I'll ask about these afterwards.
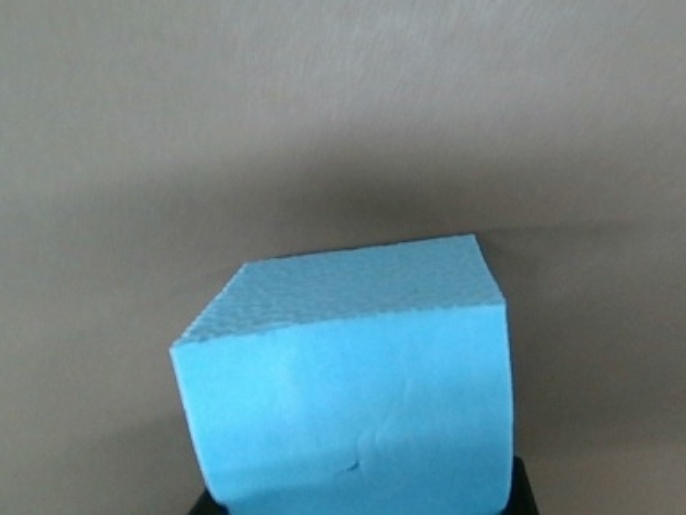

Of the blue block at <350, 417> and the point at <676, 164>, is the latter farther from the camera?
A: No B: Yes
B
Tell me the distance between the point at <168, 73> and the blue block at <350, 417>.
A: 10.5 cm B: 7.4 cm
A
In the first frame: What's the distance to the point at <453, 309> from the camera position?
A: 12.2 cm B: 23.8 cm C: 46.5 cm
A
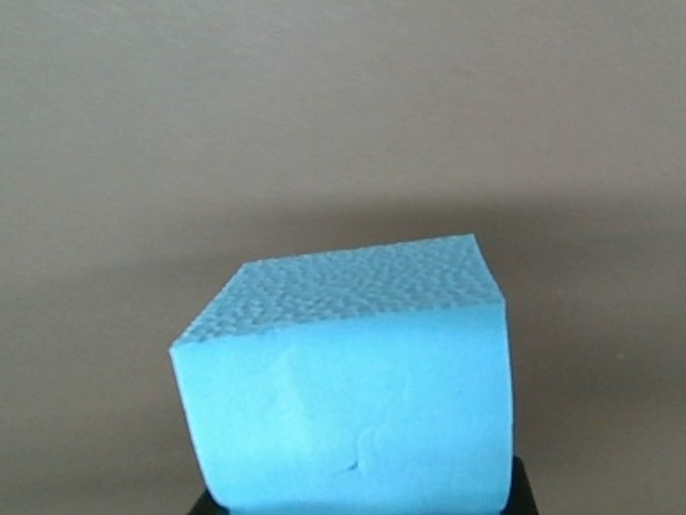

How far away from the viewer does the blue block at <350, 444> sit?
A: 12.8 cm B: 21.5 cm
A
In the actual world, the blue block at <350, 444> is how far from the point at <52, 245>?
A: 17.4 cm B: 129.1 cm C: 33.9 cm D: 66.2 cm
A
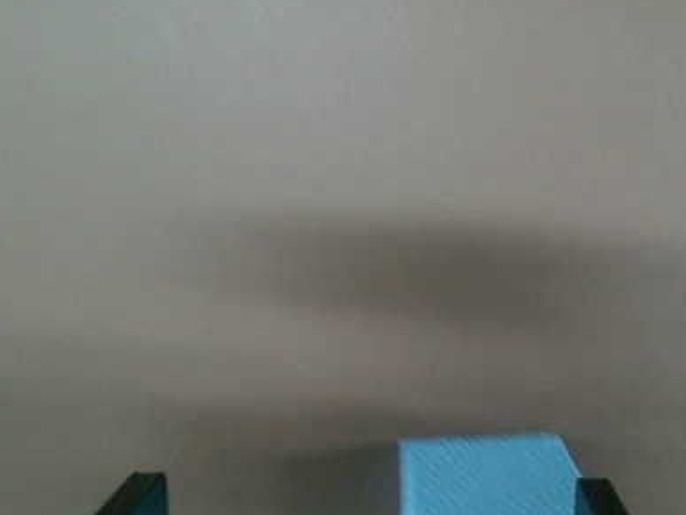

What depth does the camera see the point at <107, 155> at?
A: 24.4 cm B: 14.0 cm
A
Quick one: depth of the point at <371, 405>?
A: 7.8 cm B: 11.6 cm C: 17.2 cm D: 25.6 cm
D
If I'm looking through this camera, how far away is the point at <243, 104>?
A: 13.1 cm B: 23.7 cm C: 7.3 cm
B
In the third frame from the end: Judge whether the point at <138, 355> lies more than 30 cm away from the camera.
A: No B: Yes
A
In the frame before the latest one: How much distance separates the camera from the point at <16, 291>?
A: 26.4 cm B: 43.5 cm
A
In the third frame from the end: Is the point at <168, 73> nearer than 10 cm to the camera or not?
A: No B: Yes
A
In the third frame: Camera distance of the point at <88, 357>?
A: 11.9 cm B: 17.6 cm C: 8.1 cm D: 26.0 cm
D
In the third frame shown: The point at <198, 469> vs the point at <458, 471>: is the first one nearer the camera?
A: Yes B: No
B
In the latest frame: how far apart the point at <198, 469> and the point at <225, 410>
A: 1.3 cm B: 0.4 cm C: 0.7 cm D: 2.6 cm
D
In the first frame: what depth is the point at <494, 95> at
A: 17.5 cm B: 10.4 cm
A
